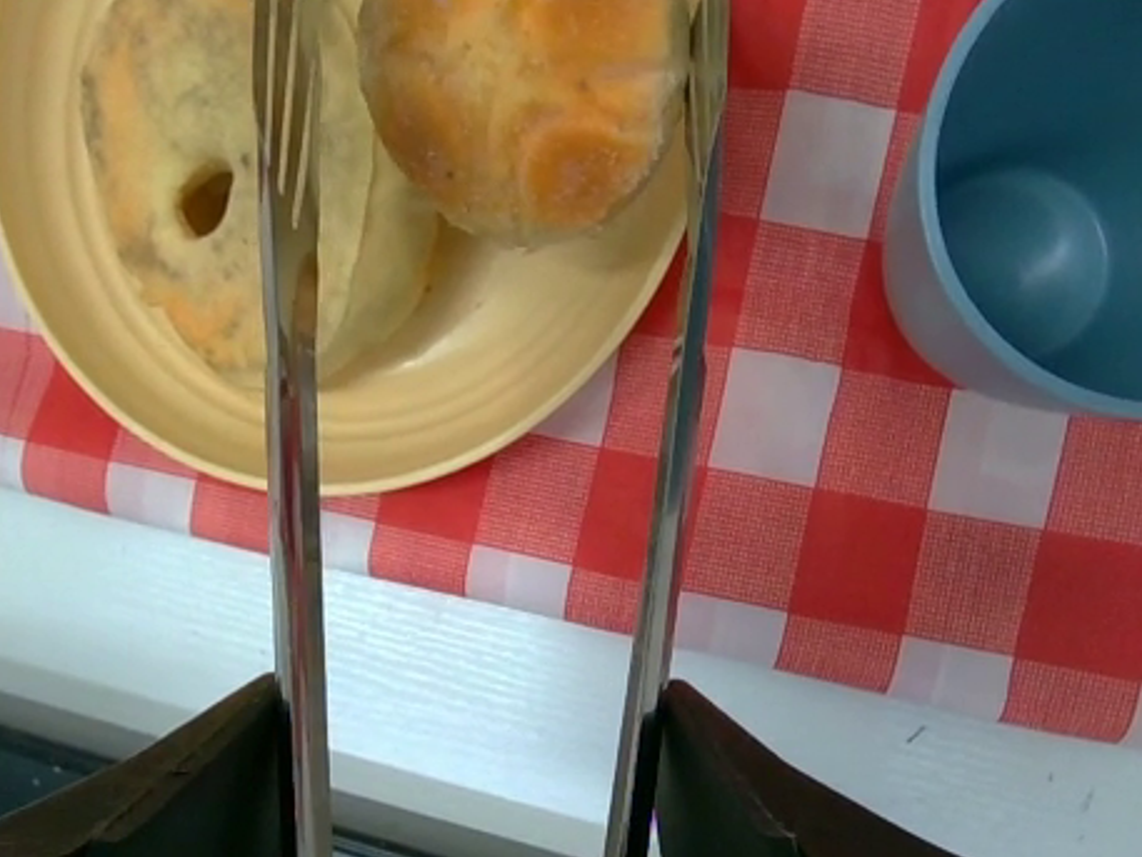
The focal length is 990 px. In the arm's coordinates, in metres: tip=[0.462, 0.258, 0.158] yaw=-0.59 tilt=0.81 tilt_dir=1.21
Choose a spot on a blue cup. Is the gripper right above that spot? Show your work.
Blue cup: pixel (1083, 256)
Where the gripper would land: (593, 608)
Error right in the image ≈ 0.120 m
Error up in the image ≈ 0.091 m
Image right, in the arm's axes = (cos(yaw), sin(yaw)) = (cos(-0.59), sin(-0.59)) = (0.831, -0.556)
Image up, in the arm's axes = (-sin(yaw), cos(yaw)) = (0.556, 0.831)
Move = error right · image right + error up · image up = 0.120 · (0.831, -0.556) + 0.091 · (0.556, 0.831) = (0.150, 0.009) m
New position = tip + move = (0.462, 0.258) + (0.150, 0.009) = (0.612, 0.267) m
Distance to move = √(0.150² + 0.009²) = 0.150 m
Lined up (within 0.02 m)? 0.150 ≥ 0.02, so no
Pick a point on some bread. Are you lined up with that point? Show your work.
Bread: pixel (523, 101)
Where the gripper would land: (593, 608)
Error right in the image ≈ -0.004 m
Error up in the image ≈ 0.106 m
Image right, in the arm's axes = (cos(yaw), sin(yaw)) = (cos(-0.59), sin(-0.59)) = (0.831, -0.556)
Image up, in the arm's axes = (-sin(yaw), cos(yaw)) = (0.556, 0.831)
Move = error right · image right + error up · image up = -0.004 · (0.831, -0.556) + 0.106 · (0.556, 0.831) = (0.056, 0.090) m
New position = tip + move = (0.462, 0.258) + (0.056, 0.090) = (0.518, 0.348) m
Distance to move = √(0.056² + 0.090²) = 0.106 m
Lined up (within 0.02 m)? 0.106 ≥ 0.02, so no
